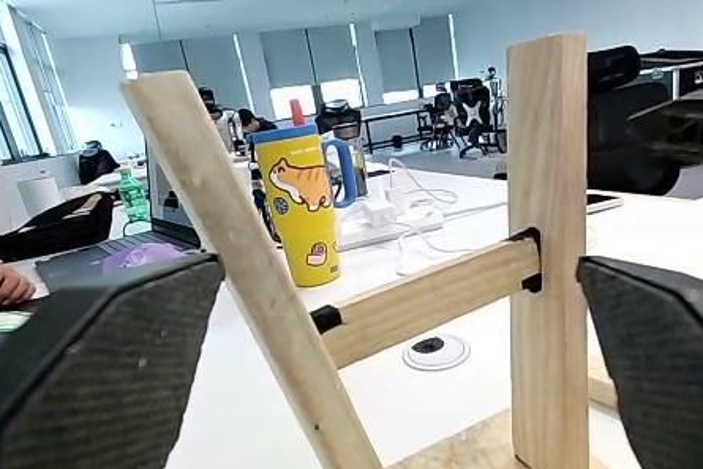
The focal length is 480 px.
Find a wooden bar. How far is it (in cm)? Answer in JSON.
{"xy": [165, 100], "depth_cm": 14.1}
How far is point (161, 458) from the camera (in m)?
0.07
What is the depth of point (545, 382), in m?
0.23
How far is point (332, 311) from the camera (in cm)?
18.1
